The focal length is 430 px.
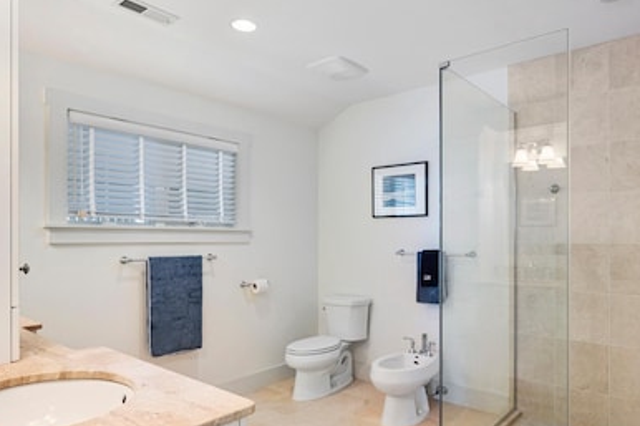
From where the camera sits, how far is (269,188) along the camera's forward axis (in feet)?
11.9

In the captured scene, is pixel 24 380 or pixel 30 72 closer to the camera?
pixel 24 380

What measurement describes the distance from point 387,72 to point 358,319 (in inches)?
74.4

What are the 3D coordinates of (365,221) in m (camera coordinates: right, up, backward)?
(0.40, -0.08, -3.59)

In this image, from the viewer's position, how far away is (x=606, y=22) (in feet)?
7.22

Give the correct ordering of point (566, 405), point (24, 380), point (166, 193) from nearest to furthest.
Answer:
point (24, 380) → point (566, 405) → point (166, 193)

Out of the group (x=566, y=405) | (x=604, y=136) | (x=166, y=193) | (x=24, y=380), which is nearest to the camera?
(x=24, y=380)

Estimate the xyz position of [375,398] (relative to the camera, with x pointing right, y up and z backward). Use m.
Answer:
(0.43, -1.40, -3.13)

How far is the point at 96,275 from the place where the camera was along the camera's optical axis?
2.71 meters

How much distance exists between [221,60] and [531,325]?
252 centimetres

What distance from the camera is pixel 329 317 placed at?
353 centimetres

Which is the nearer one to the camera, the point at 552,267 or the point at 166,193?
the point at 552,267

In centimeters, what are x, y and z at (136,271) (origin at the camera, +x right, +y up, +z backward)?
(-116, -38, -289)

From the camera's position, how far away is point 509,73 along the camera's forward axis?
2619 mm

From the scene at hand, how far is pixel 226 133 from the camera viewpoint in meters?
3.34

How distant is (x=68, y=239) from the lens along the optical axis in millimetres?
2611

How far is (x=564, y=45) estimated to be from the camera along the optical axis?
2.24 m

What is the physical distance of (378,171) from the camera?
3.49m

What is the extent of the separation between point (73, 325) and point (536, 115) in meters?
2.96

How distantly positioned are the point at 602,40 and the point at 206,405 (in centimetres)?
277

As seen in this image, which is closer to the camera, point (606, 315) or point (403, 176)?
point (606, 315)

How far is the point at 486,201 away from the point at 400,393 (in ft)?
4.32

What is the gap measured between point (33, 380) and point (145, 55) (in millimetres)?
1979
